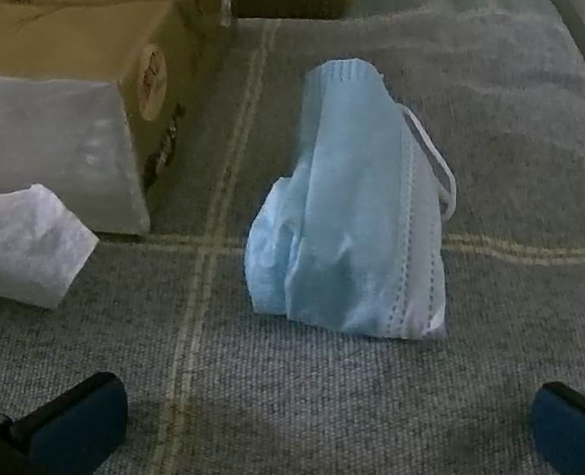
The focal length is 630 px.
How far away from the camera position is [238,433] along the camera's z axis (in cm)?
14.8

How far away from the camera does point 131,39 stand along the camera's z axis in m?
0.166

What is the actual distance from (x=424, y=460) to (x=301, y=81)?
0.164 m

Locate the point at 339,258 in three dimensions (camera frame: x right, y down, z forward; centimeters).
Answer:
(1.1, 0.5, 15.0)

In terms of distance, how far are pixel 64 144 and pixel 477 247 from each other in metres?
0.125

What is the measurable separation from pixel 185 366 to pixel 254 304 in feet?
0.081

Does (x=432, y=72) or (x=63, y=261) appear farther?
(x=432, y=72)

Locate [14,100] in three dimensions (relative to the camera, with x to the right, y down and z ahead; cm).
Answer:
(-7.7, -3.8, 15.9)

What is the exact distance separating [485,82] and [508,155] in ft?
0.148

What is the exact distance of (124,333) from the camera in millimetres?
169

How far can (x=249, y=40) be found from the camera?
27.9 cm

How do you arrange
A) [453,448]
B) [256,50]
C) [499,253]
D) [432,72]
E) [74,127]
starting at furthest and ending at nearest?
[256,50], [432,72], [499,253], [74,127], [453,448]

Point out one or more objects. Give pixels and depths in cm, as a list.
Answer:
- desk (523, 135): 22.0 cm

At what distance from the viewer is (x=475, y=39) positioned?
0.871 ft

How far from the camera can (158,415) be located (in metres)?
0.151

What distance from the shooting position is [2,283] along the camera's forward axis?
0.164 m

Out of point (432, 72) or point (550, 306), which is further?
point (432, 72)

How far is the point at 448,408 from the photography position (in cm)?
15.0
